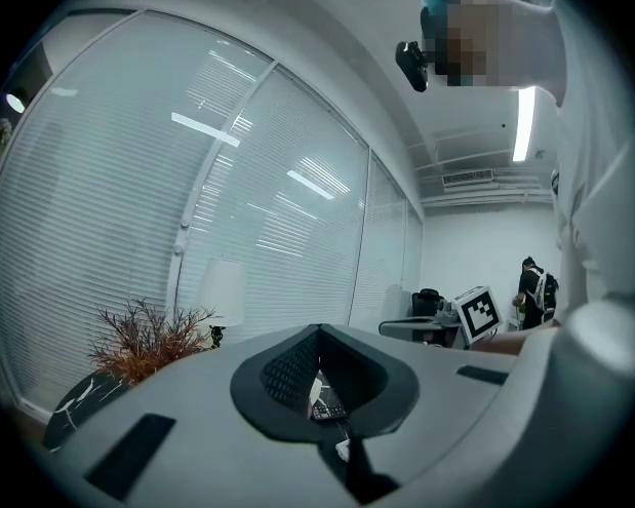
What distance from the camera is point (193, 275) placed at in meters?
0.480

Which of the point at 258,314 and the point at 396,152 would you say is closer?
the point at 258,314

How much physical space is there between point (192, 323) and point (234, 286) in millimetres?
144

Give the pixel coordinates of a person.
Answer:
[533,288]

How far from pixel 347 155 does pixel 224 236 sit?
1.027m

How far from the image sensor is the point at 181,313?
1.446 feet

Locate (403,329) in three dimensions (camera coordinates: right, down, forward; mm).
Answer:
(132, 117, 206)

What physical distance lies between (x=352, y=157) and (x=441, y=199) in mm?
2323

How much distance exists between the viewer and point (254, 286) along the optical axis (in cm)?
64.2

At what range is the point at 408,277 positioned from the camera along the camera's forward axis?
2.031 metres

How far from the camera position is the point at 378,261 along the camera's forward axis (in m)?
1.348

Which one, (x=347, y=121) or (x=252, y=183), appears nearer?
(x=252, y=183)

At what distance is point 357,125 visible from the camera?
44.00 inches

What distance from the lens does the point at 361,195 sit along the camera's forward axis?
45.91 inches

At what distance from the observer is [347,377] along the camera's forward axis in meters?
0.076

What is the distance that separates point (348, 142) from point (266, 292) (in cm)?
122.8

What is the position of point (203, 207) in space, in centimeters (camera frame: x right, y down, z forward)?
(-42.7, -17.2, 49.2)

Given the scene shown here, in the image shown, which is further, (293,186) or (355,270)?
(355,270)
